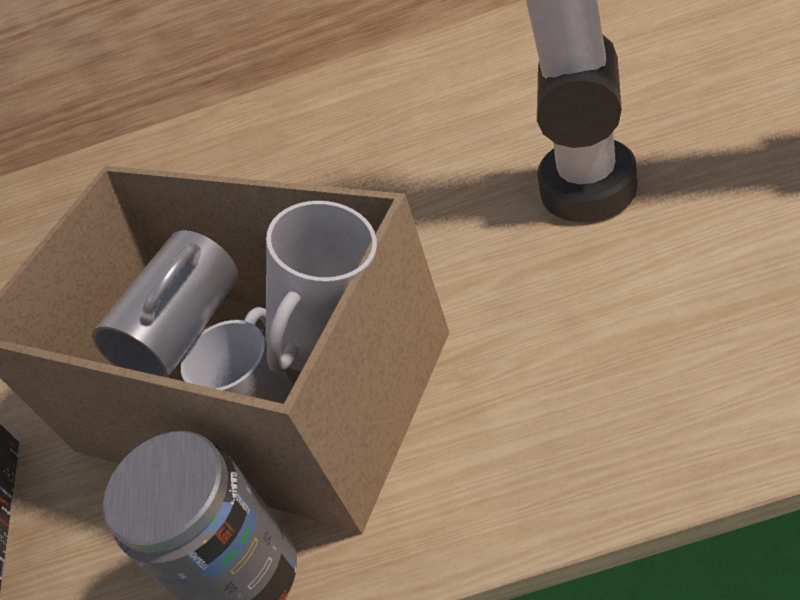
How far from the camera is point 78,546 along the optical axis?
70.1 cm

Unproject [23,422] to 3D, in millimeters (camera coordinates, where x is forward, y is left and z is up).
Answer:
(809, 363, -118)

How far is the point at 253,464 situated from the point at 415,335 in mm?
166

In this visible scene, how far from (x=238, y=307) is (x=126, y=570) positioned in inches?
10.70

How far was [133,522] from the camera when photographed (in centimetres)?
52.5

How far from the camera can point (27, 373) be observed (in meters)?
0.649

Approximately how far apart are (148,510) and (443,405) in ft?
0.873

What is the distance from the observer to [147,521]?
0.523m

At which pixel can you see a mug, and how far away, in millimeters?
(315, 253), 662 millimeters

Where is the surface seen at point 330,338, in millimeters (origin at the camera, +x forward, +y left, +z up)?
(556, 46, -26)

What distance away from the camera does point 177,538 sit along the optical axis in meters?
0.516

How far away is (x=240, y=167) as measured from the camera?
0.995m

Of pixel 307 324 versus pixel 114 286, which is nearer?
pixel 307 324

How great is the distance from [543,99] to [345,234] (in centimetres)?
21.2

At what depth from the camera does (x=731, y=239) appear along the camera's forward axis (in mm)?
745

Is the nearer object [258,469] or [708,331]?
[258,469]

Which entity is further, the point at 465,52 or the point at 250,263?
the point at 465,52

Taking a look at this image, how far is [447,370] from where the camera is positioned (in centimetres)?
72.7
